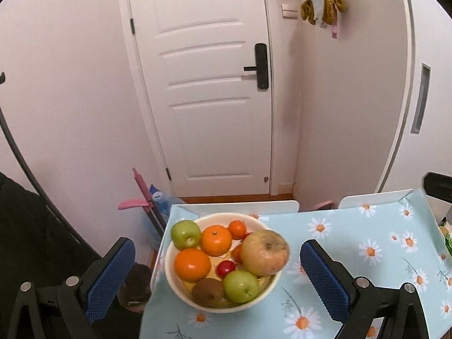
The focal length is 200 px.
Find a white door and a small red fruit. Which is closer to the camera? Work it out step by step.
White door: pixel (210, 93), depth ≈ 106.8 cm
Small red fruit: pixel (226, 268), depth ≈ 30.0 cm
Depths: 30.0 < 106.8
Closer: small red fruit
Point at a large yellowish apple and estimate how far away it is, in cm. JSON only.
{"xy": [264, 252], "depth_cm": 25.0}
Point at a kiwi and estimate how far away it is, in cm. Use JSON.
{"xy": [208, 291], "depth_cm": 24.1}
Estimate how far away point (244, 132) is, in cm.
121.4
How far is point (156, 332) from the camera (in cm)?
23.6
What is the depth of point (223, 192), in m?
1.547
